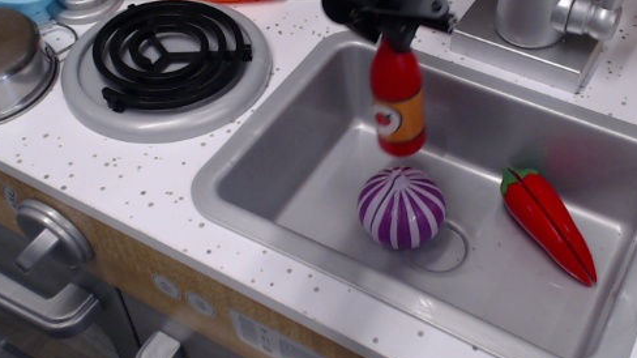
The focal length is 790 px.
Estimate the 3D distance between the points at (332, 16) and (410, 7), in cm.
6.1
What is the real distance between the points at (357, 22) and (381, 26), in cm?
3.6
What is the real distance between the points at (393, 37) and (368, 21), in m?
0.042
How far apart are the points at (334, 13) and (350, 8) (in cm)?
2.5
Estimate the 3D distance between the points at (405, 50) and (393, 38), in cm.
2.2
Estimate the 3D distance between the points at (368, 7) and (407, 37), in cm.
3.6
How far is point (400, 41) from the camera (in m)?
0.445
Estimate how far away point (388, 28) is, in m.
0.430
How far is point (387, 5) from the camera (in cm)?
41.6
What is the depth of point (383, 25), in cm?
43.1
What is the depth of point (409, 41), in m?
0.448
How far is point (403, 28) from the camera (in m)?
0.433
